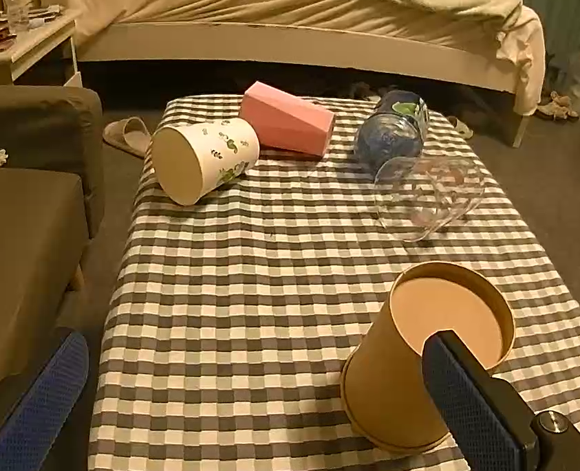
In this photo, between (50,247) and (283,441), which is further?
(50,247)

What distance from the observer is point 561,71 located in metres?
2.505

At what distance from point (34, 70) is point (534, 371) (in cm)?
139.9

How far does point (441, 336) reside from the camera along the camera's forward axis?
104 mm

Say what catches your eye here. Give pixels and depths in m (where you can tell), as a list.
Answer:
- white leaf-print cup (205,160): 0.333 m
- checked tablecloth (256,294): 0.307 m
- blue water bottle (394,133)
- pink cup (287,119): 0.421 m
- brown paper cup (415,363)
- clear glass cup (432,198)

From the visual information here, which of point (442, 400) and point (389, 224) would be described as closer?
point (442, 400)

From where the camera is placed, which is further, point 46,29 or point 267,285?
point 46,29

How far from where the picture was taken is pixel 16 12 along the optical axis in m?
0.854

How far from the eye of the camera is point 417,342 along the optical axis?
19.7cm

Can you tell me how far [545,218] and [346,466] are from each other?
1412mm

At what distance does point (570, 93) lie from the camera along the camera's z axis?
7.164 ft

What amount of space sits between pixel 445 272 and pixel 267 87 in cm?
29.7

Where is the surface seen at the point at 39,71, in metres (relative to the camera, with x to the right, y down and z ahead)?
(-0.798, -0.525, 1.114)

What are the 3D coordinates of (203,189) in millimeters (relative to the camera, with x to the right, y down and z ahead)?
(-71, -38, 345)

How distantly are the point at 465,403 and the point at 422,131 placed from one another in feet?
1.272

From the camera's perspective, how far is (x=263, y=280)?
31.8 cm

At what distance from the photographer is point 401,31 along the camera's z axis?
1.335 metres

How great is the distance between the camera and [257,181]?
410mm
